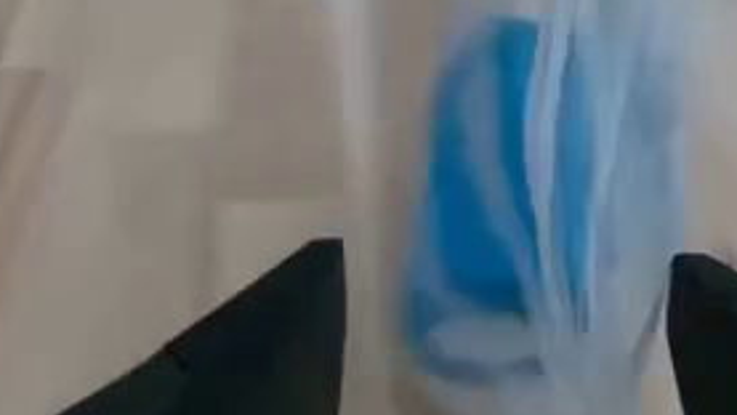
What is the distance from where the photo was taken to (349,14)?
1.237 feet

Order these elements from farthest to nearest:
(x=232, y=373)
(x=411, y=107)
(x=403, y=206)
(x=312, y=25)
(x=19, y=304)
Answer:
(x=312, y=25) > (x=411, y=107) > (x=403, y=206) > (x=19, y=304) > (x=232, y=373)

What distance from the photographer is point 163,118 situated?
32.3cm

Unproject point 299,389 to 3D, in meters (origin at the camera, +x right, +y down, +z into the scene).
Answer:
(-0.006, 0.017, 0.082)

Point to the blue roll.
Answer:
(488, 198)

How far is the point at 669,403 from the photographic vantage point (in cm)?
25.3

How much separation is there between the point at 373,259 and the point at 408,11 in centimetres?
14.4

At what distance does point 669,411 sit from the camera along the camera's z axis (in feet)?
0.825

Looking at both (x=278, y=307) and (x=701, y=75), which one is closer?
(x=278, y=307)

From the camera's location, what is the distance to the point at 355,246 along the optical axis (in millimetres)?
287

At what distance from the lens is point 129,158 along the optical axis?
30.8cm

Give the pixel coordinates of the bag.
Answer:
[568,49]

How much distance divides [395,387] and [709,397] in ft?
0.540

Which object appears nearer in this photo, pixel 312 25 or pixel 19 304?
pixel 19 304

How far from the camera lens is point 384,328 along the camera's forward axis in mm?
265

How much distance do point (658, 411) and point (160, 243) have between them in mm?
161

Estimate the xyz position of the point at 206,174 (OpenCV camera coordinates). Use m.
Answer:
(-0.055, -0.012, 0.304)

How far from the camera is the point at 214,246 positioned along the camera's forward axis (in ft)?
0.928

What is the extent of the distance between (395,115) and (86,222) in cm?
11.8
